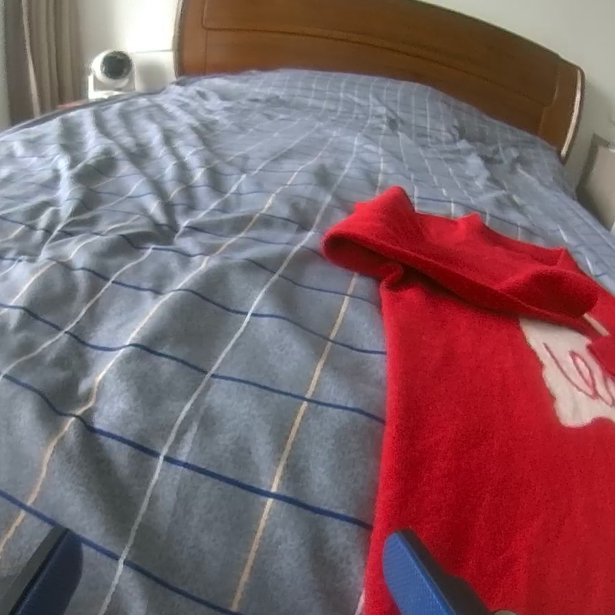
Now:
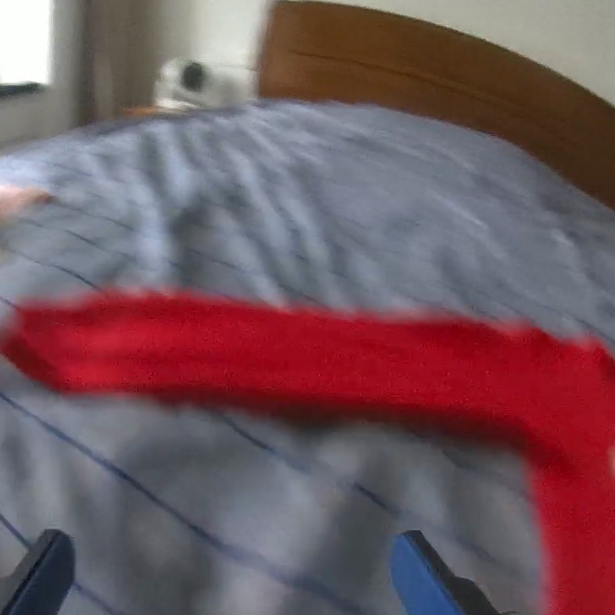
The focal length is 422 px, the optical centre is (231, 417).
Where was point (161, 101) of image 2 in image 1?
[88, 93]
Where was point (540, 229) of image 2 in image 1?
[449, 155]
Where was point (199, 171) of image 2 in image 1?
[108, 138]
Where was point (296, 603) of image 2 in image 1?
[145, 366]
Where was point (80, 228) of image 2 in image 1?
[7, 191]
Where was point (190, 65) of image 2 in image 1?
[114, 55]
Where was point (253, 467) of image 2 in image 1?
[121, 297]
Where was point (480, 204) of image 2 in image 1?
[384, 138]
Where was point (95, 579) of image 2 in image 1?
[2, 369]
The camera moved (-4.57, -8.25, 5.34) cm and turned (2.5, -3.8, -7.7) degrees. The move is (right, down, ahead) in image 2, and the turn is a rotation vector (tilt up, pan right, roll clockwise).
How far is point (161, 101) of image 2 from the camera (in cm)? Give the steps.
Match in image 1: (88, 93)
Lens distortion: too large to triangulate
Depth ≈ 131.1 cm
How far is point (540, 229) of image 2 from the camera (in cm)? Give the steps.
Match in image 1: (449, 155)
Lens distortion: too large to triangulate
Depth ≈ 62.8 cm
